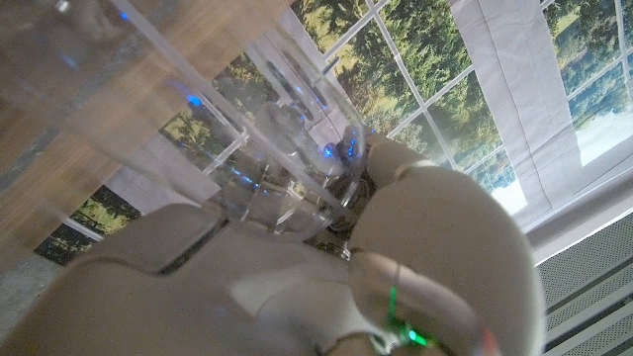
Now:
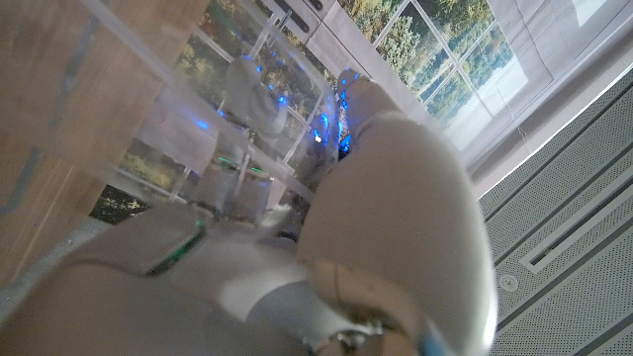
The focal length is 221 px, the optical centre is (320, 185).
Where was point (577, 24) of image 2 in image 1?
[579, 163]
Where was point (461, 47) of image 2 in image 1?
[466, 162]
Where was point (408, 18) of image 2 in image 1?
[418, 126]
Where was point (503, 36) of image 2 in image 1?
[509, 160]
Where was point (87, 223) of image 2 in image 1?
[26, 261]
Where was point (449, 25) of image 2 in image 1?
[457, 140]
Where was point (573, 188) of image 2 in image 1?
[557, 297]
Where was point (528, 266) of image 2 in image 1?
out of view
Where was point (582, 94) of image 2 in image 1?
[577, 227]
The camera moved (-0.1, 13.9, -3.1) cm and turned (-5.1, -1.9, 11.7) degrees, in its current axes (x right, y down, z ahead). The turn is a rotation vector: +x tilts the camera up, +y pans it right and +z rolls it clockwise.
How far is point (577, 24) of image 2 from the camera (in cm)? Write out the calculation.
In image 1: (579, 163)
Lens distortion: small, but non-square pixels can throw off triangulation
Depth by eye ≈ 55.1 cm
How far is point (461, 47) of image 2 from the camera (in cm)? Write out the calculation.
In image 1: (466, 162)
Lens distortion: small, but non-square pixels can throw off triangulation
Depth by eye ≈ 53.3 cm
